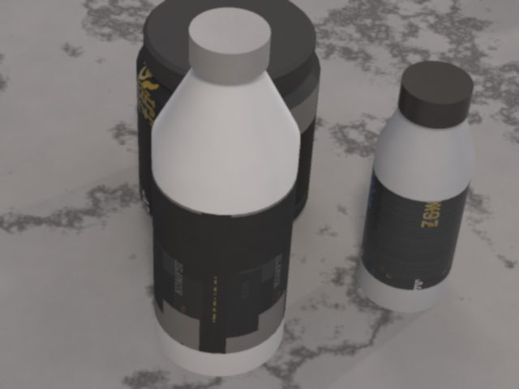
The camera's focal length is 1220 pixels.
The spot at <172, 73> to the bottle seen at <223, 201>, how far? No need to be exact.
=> roughly 92 millimetres
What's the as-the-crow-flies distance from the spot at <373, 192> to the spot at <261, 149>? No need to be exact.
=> roughly 95 millimetres
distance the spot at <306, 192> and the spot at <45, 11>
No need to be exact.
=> roughly 231 millimetres
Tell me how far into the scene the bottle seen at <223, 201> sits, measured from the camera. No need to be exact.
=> roughly 464 millimetres
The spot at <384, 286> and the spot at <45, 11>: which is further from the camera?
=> the spot at <45, 11>
